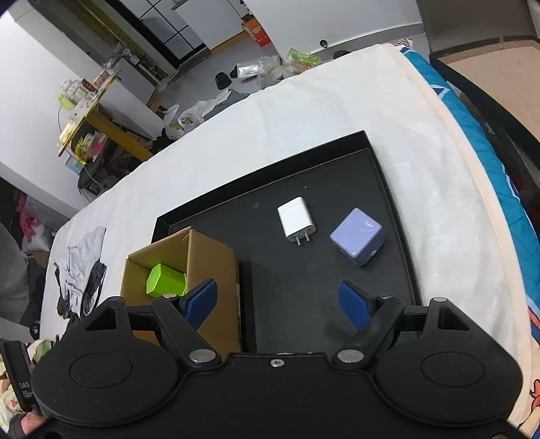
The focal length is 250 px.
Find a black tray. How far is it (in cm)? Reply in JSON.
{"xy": [289, 307], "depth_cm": 28.9}
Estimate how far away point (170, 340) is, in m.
0.063
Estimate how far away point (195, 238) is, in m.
0.276
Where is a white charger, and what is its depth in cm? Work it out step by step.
Location: (295, 217)
Opposite edges: (283, 228), (310, 216)
Span in pixels = √((310 - 283)² + (228 - 216)²) = 30 px
Physical span ≈ 3.8 cm
Depth = focal length · physical span / span in pixels = 250 · 3.8 / 30 = 31.7 cm
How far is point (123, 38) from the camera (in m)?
2.027
